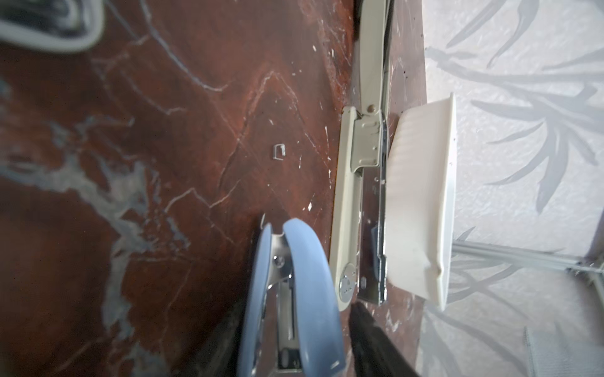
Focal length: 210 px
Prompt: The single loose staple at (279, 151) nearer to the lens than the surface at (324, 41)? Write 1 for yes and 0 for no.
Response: 1

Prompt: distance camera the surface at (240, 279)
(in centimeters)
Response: Around 10 centimeters

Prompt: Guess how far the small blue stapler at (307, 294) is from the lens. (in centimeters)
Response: Around 8 centimeters

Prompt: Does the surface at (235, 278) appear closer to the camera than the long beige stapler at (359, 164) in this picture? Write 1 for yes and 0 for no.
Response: 1

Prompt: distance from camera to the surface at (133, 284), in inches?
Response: Around 3 inches

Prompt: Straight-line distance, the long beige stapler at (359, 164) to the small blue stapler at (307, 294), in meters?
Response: Around 0.11 meters

